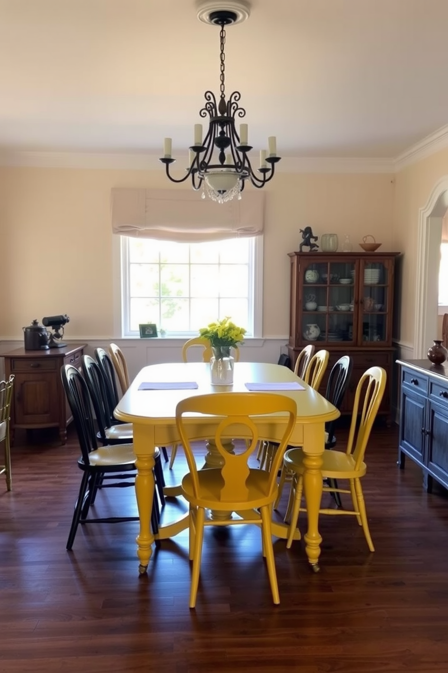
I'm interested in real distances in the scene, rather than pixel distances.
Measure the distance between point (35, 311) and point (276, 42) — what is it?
3428 millimetres

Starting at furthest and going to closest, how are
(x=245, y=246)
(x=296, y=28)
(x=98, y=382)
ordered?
1. (x=245, y=246)
2. (x=98, y=382)
3. (x=296, y=28)

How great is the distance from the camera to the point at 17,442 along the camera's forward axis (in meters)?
4.50

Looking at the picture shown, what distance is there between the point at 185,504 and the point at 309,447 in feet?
3.77

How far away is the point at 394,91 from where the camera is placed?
324 cm

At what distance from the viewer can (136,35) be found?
2.53 m

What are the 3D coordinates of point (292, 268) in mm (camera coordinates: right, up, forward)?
(669, 660, 5074)

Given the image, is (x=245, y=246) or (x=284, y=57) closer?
(x=284, y=57)

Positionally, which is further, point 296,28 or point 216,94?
point 216,94

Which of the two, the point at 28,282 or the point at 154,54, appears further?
the point at 28,282

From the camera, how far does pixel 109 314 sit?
509 cm

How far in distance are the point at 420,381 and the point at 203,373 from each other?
1472 mm

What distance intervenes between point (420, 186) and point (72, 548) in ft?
12.9

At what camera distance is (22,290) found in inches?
196

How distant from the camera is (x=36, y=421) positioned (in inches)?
172

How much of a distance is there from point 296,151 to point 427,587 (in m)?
3.73

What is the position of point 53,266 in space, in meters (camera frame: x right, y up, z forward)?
(-1.64, 0.68, 4.99)

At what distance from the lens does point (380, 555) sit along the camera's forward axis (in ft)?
8.59

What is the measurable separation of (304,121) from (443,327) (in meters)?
3.86

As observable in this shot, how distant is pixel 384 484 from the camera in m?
3.55

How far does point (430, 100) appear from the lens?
3.39 meters

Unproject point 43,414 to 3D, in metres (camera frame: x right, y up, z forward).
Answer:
(-1.52, -0.66, 4.37)

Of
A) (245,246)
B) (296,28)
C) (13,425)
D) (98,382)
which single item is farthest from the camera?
(245,246)
